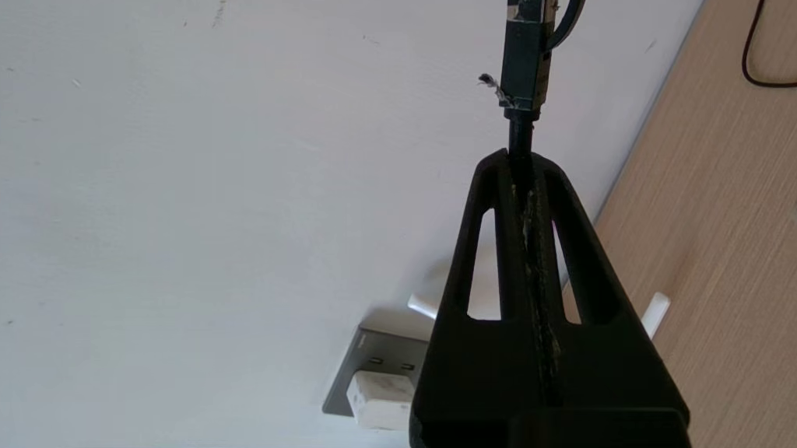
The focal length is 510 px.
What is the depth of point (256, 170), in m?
0.389
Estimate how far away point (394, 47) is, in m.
0.401
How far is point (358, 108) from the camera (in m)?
0.403
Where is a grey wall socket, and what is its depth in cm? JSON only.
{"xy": [363, 357], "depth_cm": 45.1}
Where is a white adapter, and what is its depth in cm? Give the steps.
Position in the image: (381, 400)
Edges: (375, 428), (382, 373)
Size in pixels = sqrt((382 - 375)^2 + (428 - 373)^2) = 55 px
Actual size ≈ 4.5 cm
Depth = focal length * actual size / size in pixels = 510 * 4.5 / 55 = 41.7 cm
